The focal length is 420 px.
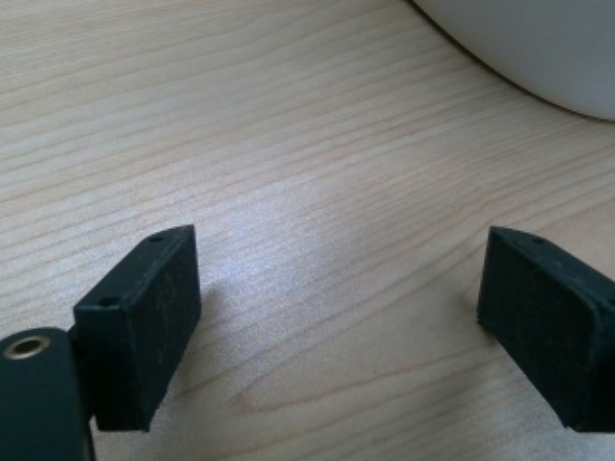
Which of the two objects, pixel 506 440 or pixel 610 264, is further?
pixel 610 264

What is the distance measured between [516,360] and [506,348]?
1.0 centimetres

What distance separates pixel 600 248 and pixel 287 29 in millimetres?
128

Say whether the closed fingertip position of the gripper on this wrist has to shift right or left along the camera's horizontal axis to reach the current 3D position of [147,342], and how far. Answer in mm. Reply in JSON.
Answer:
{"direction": "left", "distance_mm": 34}

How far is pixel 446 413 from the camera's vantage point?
3.69 inches

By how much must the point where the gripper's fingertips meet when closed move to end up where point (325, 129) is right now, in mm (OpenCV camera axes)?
(-2, -40, 20)

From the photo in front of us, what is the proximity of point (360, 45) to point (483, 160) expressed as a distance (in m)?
0.064

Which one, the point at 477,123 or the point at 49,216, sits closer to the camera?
the point at 49,216

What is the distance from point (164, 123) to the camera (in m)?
0.133

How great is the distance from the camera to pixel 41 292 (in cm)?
10.4

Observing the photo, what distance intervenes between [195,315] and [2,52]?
0.422ft

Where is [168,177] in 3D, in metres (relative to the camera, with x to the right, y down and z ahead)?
(-0.041, -0.016, 0.123)

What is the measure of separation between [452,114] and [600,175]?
0.048 meters

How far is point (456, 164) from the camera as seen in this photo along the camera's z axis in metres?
0.129

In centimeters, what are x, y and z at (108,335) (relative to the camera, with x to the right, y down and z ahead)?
(-3.0, 1.6, 6.2)

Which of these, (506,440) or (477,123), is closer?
(506,440)

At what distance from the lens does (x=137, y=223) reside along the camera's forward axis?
0.377 ft

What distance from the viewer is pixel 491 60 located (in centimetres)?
14.5

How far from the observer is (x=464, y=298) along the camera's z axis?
0.108 meters

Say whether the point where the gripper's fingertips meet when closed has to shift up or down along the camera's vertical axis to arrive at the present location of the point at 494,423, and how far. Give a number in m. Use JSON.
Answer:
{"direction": "down", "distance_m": 0.035}

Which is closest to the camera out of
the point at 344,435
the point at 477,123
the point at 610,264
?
the point at 344,435

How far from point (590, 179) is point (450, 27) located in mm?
72

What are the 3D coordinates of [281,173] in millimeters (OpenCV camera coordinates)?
(-8, -17, 125)

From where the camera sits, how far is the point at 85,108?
13.5 centimetres

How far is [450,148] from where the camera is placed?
0.132 meters

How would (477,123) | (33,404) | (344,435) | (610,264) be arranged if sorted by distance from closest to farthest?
(33,404)
(344,435)
(610,264)
(477,123)

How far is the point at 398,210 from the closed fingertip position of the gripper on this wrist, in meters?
0.024
